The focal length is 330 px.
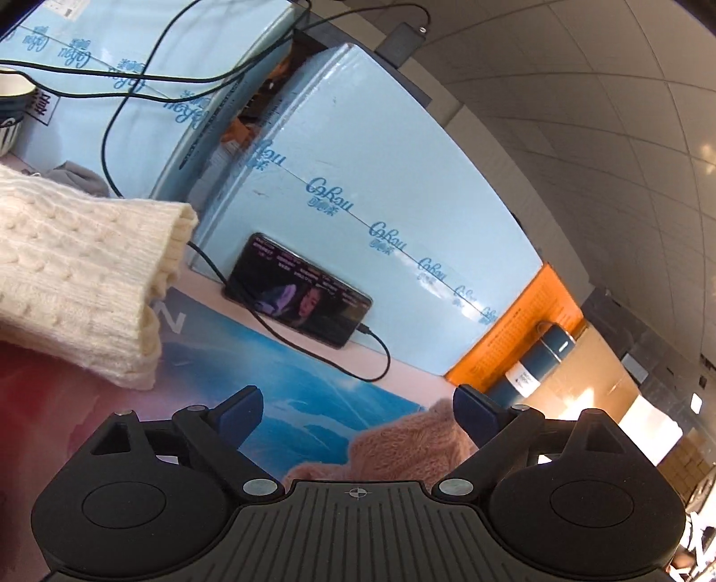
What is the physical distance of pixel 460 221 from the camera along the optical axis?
0.393 meters

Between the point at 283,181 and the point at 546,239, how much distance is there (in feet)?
17.357

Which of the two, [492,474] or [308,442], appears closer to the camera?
[492,474]

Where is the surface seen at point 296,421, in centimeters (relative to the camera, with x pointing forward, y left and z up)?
(24.3, 4.9, -8.8)

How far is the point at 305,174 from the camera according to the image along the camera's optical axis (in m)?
0.295

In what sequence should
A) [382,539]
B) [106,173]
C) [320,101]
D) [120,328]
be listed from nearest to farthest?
[382,539] → [120,328] → [106,173] → [320,101]

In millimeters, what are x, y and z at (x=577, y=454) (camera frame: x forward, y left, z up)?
(63, -53, -36)

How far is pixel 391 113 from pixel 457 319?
0.319 meters

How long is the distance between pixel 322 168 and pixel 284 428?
0.231m

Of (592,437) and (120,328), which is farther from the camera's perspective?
(120,328)

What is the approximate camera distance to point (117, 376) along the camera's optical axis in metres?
0.130

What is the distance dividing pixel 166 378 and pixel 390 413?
239mm

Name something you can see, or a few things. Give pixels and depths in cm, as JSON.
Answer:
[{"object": "printed mat", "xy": [313, 403], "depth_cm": 27.7}]

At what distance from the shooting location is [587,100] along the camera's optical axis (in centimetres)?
172.7

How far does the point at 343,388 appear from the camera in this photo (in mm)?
331

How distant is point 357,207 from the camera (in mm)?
333

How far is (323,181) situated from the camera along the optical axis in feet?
1.002

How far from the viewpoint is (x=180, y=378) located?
0.196 metres
